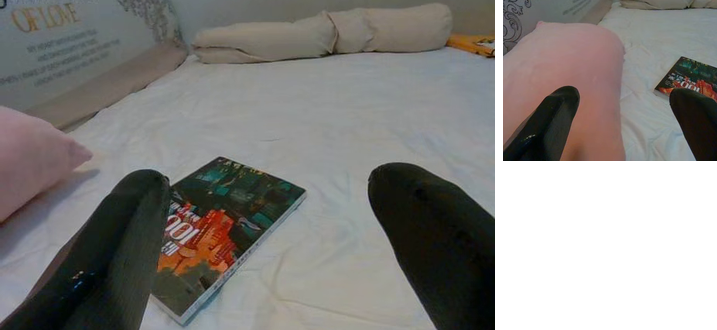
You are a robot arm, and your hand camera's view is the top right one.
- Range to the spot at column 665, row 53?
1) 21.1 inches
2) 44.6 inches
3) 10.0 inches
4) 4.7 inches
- 1) 21.1 inches
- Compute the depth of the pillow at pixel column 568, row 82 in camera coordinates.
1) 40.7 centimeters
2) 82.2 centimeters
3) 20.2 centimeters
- 3) 20.2 centimeters
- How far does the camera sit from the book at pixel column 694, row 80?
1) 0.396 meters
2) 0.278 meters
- 1) 0.396 meters
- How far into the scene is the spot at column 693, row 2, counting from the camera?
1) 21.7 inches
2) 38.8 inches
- 2) 38.8 inches
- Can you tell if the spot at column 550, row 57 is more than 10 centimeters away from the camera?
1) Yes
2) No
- 1) Yes
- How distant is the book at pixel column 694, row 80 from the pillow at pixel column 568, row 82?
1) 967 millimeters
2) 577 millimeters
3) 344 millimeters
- 3) 344 millimeters
